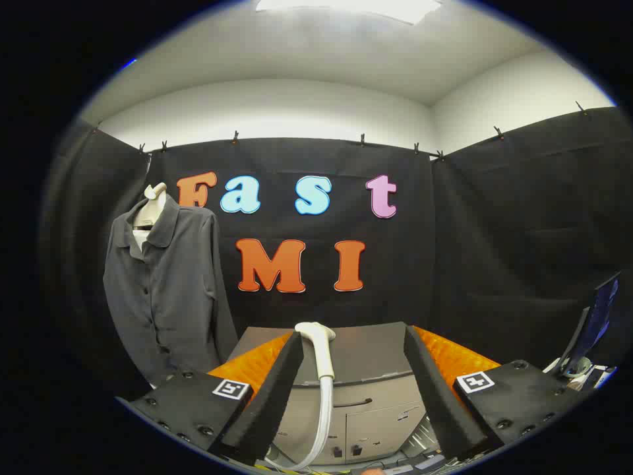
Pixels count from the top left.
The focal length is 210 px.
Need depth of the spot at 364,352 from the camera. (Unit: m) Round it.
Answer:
Roughly 0.51 m.
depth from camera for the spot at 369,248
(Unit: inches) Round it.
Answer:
Roughly 51 in.
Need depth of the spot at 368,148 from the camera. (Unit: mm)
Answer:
Approximately 1339 mm.
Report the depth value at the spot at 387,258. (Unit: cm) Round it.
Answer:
Estimated at 129 cm.
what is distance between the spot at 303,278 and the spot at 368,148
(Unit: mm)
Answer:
Just about 1081 mm.
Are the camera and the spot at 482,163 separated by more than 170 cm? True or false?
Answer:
false
